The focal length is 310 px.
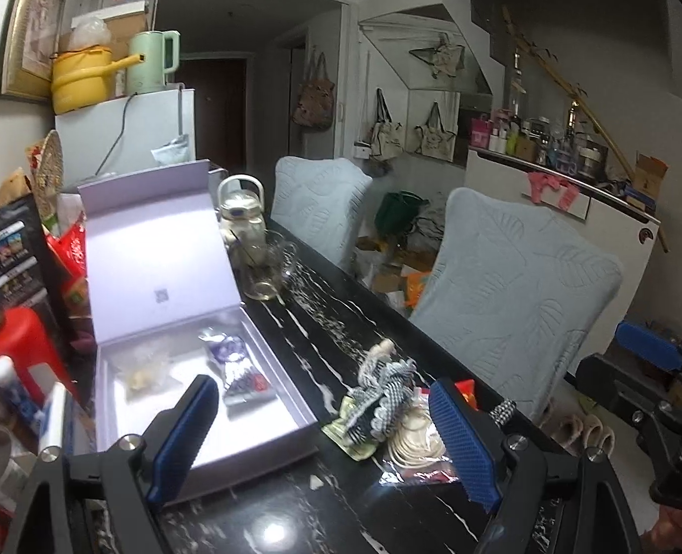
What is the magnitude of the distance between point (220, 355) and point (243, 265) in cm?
21.4

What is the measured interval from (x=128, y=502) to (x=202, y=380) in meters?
0.06

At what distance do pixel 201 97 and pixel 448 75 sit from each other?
110.76 inches

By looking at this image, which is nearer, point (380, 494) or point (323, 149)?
point (380, 494)

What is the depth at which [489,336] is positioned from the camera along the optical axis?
0.61m

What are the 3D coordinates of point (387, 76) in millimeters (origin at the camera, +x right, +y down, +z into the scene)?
(369, -1500, 1934)

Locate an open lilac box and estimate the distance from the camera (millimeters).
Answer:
(272, 425), 316 millimeters

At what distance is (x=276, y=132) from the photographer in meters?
3.16

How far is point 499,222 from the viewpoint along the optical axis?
63.2 cm

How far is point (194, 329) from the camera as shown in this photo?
1.284 ft

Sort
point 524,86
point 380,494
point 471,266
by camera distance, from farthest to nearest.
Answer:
point 524,86, point 471,266, point 380,494

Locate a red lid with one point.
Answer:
(16, 337)

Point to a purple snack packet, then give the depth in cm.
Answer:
(237,367), 34.2 cm

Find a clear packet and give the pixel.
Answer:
(144, 377)

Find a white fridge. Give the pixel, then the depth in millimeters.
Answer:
[121,136], 750 millimeters

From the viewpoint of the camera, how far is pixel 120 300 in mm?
348

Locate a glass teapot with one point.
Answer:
[244,227]

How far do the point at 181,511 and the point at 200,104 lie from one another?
4.04 m

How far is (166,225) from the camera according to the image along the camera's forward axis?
42.2 centimetres

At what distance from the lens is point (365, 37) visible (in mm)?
1682

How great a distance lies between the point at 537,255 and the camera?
0.56 metres

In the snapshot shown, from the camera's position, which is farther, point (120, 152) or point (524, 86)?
point (524, 86)

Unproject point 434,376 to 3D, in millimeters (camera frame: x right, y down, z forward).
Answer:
(135, 141, 410)
